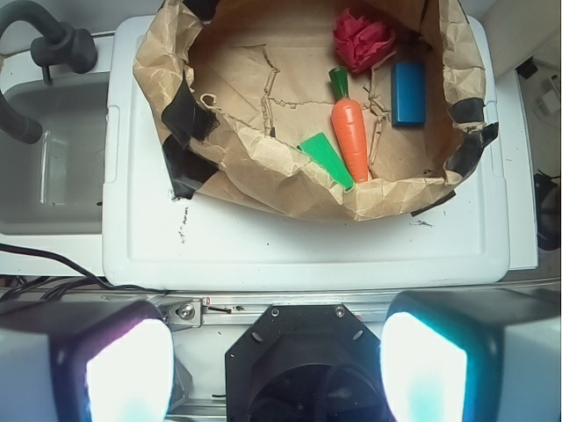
[request] What's the distance to the spot at pixel column 122, row 290 from the camera position?
[reply] About 11.7 in
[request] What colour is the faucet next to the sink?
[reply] Dark grey
[request] Who is nearer to the camera, the spot at pixel column 277, row 154 or the wad located at column 363, row 40?
[reply] The spot at pixel column 277, row 154
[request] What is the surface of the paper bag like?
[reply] It is creased and wrinkled, with crumpled edges.
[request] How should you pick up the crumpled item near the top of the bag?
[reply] Close your fingers gently around its sides and lift it straight up, so that you don't crush it or snag the bag.
[request] What depth would a depth sensor at the camera report for the spot at pixel column 34, row 256?
[reply] About 12.0 in
